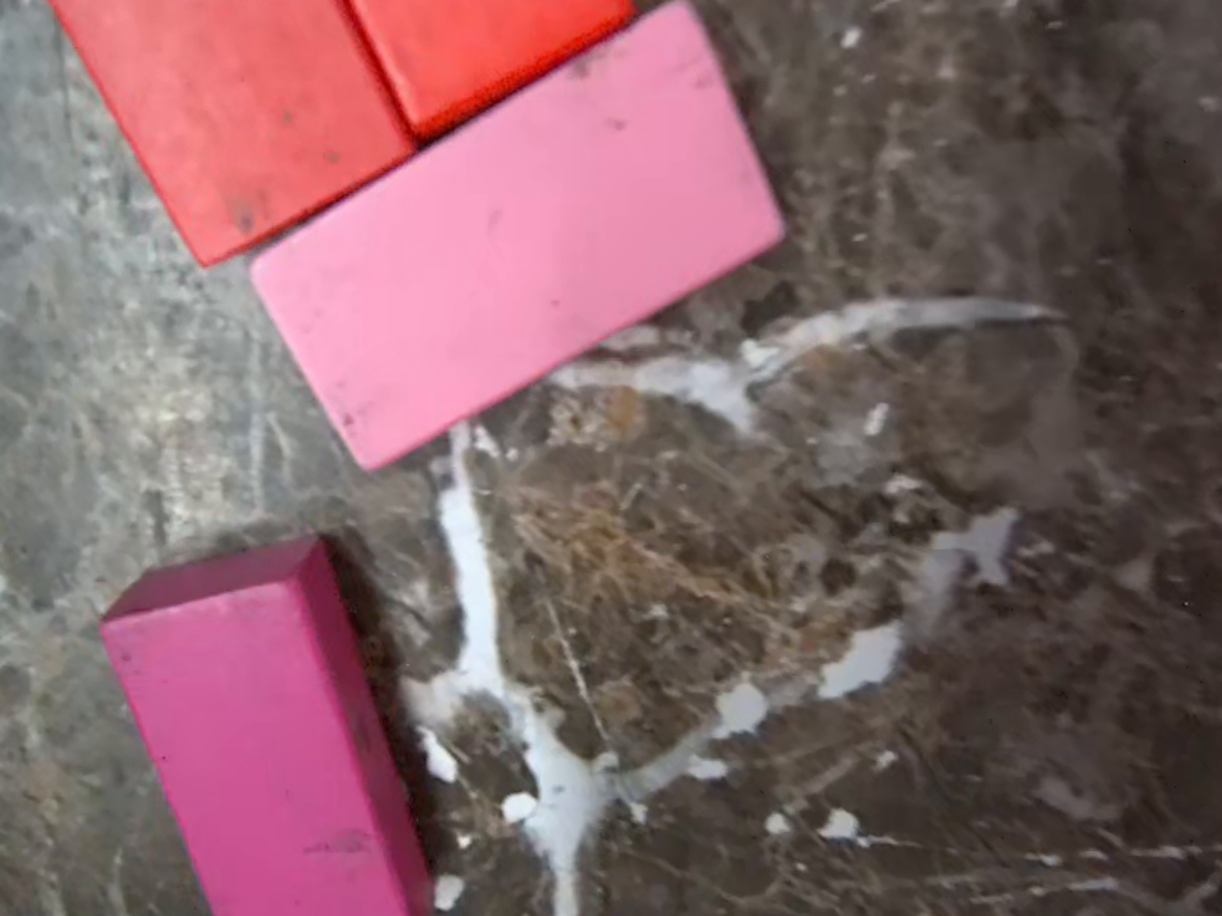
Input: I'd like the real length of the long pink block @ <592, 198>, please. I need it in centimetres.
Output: About 6.0 centimetres, I think.
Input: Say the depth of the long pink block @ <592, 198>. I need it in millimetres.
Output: Around 118 millimetres.
